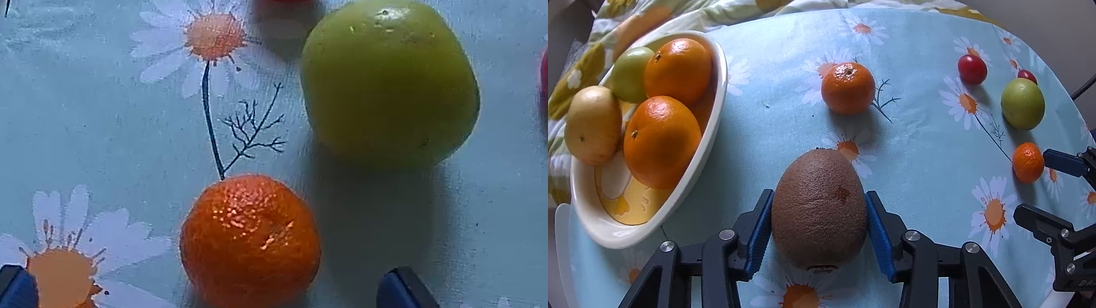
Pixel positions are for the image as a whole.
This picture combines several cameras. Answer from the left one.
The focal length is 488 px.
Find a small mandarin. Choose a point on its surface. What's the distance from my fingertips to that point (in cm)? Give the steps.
Where the fingertips would meet: at (207, 279), depth: about 12.9 cm
Small mandarin: at (251, 242), depth: about 11.2 cm
Forward = object depth - fingertip depth = 11.2 - 12.9 = -1.7 cm
Right of the fingertips: about 1.0 cm
Down from the fingertips: about -1.4 cm
Distance = sqrt(forward^2 + right^2 + down^2) = sqrt((-1.7)^2 + 1.0^2 + (-1.4)^2) = 2.4 cm
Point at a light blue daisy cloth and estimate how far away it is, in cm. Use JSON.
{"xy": [124, 96], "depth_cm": 16.8}
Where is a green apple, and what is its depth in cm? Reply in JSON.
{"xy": [389, 80], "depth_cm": 11.3}
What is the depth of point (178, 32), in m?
0.18
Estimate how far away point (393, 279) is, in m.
0.10
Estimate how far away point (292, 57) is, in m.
0.17
